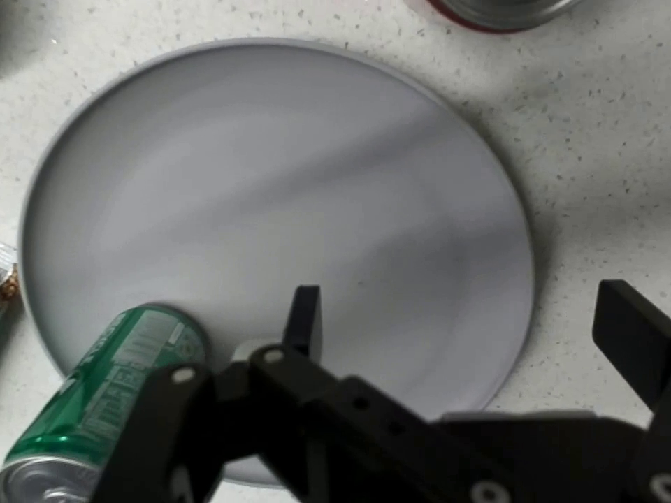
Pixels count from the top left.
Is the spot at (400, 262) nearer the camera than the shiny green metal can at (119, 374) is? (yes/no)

No

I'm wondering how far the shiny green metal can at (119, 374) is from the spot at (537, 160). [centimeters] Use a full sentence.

Measured point to point, the spot at (537, 160) and the shiny green metal can at (119, 374) are 22.1 cm apart.

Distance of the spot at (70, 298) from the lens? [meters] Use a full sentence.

The depth of the spot at (70, 298) is 0.285 m.

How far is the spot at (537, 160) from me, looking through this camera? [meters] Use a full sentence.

The z-distance from the camera to the spot at (537, 160) is 0.248 m.

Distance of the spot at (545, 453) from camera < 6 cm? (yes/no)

No

